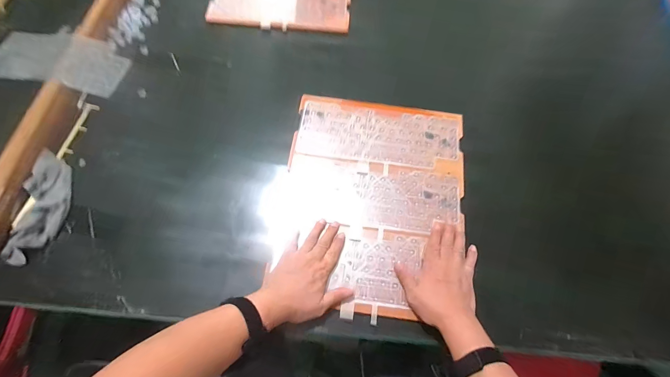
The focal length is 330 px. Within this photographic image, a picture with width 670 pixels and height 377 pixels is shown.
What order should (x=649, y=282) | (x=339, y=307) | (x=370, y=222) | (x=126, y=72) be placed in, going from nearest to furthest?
(x=339, y=307), (x=370, y=222), (x=126, y=72), (x=649, y=282)

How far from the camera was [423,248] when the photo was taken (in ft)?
1.747

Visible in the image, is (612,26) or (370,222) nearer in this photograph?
(370,222)

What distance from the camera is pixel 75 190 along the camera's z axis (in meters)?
0.565

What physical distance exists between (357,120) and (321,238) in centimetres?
23.9

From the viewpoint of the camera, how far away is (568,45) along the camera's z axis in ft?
3.143

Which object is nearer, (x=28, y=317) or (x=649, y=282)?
(x=649, y=282)

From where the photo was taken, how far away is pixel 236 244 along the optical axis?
0.541 m

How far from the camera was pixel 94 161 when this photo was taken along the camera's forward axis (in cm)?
58.8

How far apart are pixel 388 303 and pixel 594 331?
652 mm

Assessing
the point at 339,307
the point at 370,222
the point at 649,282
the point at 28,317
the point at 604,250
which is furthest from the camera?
the point at 28,317

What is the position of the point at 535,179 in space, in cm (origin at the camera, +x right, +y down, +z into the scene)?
(63.4, -2.7, 102.9)

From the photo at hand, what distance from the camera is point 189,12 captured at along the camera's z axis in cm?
72.5

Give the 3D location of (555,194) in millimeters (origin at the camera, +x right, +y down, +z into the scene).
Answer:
(661, 19, 975)

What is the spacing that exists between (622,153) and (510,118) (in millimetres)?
333

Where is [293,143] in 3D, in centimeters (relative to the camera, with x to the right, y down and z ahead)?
(-7.5, -8.2, 60.0)

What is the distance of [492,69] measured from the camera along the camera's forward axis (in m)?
1.128

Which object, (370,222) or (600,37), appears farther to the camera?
(600,37)

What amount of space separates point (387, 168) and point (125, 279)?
46.6 cm

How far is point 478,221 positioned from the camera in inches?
45.41

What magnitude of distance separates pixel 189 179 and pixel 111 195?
0.127 metres

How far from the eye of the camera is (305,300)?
18.06 inches

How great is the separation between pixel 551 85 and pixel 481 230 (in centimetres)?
50.8
